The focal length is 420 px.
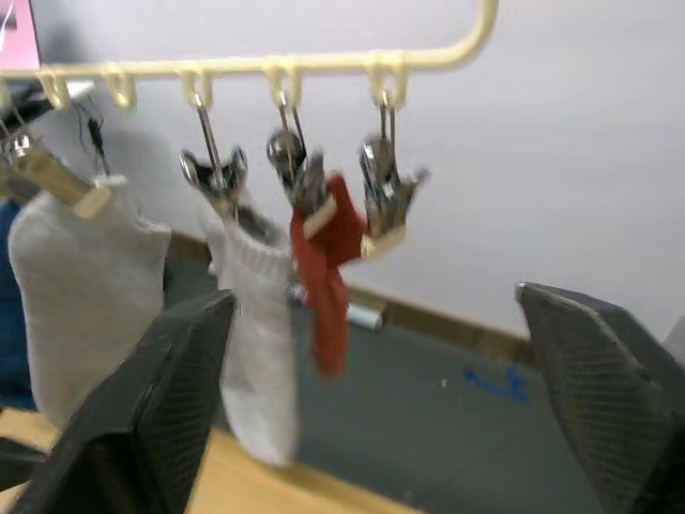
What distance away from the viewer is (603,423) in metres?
0.07

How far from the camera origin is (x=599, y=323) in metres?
0.07

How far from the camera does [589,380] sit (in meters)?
0.08

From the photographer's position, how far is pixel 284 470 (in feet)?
0.93

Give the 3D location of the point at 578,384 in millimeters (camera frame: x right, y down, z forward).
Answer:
(45, 25, 79)

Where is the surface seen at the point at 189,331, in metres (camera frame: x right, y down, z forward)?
(-0.028, 0.014, 0.076)

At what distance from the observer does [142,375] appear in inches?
2.59

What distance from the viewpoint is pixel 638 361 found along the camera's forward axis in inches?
2.59

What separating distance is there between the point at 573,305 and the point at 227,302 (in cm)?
7.4

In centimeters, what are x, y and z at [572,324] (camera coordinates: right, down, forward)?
(4.5, 1.4, 8.1)

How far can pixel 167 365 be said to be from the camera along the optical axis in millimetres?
68

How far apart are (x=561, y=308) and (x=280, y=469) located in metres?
0.26

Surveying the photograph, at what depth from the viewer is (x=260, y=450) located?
0.936 ft

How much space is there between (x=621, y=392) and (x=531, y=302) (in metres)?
0.03

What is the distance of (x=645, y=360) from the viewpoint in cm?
6.6
